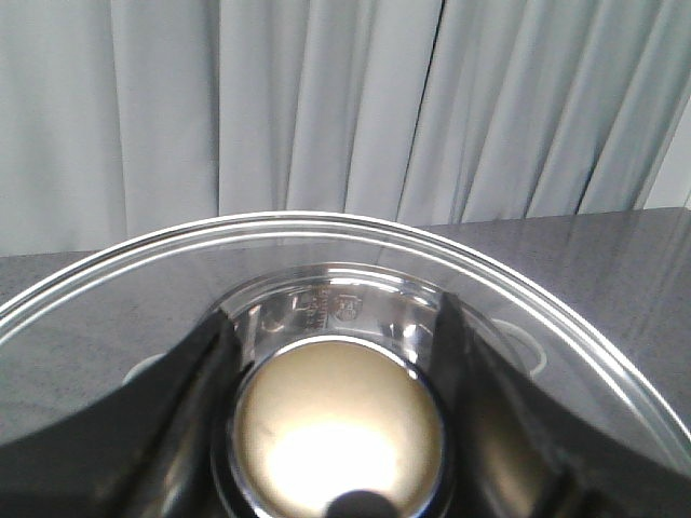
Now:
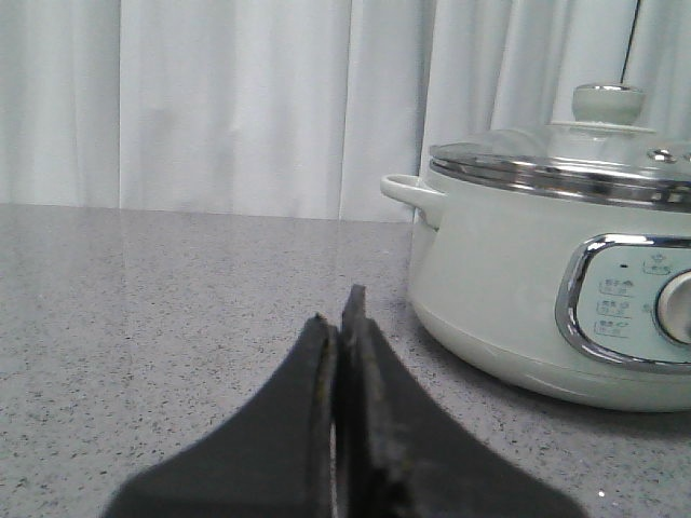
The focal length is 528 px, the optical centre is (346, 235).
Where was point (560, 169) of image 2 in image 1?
hidden
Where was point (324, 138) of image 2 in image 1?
[97, 160]
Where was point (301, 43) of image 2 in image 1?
[45, 49]
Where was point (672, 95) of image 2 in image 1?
[473, 92]
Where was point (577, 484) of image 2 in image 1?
out of view
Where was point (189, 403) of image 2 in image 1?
out of view
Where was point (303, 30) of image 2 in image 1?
[45, 33]
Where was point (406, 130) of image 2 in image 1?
[199, 143]
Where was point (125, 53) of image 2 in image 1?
out of view
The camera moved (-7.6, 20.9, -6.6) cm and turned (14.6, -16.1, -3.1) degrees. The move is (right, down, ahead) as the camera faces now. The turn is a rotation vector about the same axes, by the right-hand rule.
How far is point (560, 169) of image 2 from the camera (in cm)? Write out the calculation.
Match in image 1: hidden, so can't triangulate
Estimated depth ≈ 28.9 cm
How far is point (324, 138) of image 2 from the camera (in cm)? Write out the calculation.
Match in image 1: (97, 160)
Lens distortion: small
Without the rotation = (97, 160) rotated by (-14.6, 16.1, 3.1) degrees = (263, 288)
Shift in y = 288 - 138 = 150 px
Pixels from centre = 288 - 235 = 53 px
Depth = (focal length × move down - pixels from centre × move ahead) / shift = (528 × 20.9 - 53 × (-6.6)) / 150 = (11035.2 - (-349.8)) / 150 = 11385 / 150 = 75.9 cm
